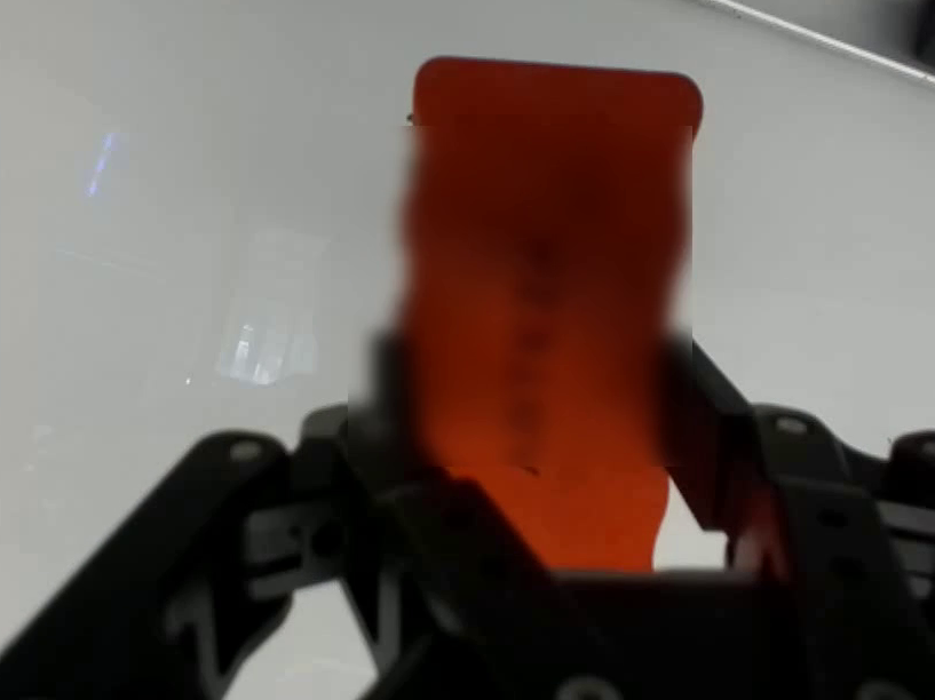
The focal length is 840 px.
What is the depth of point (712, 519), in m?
0.138
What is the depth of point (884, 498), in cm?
11.7
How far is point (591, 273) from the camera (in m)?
0.157
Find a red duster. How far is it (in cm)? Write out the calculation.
Location: (549, 254)
Endpoints: (404, 305), (664, 324)
Size in pixels = √((664 − 404)² + (324 − 305)²) = 261 px
Real size ≈ 4.9 cm
Distance from the camera = focal length × real size / size in pixels = 840 × 4.9 / 261 = 15.8 cm
